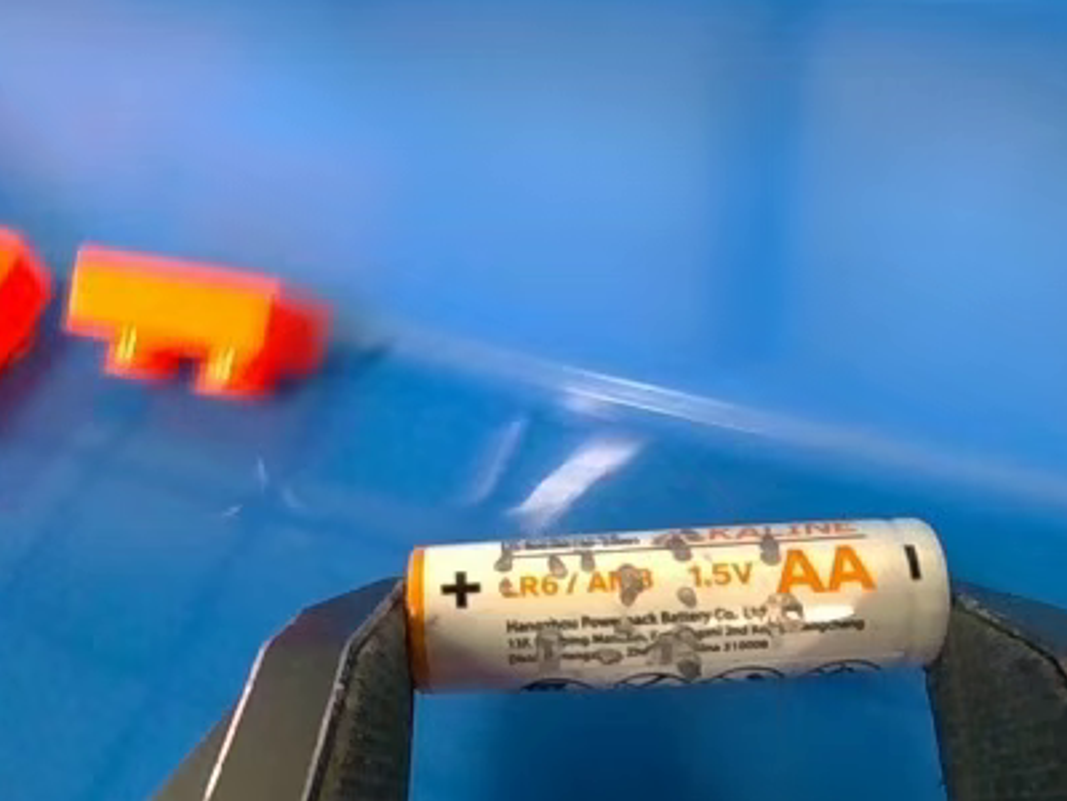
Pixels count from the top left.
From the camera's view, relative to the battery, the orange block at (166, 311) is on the left.
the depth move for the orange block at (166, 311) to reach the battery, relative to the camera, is closer
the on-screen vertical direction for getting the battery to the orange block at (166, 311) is up
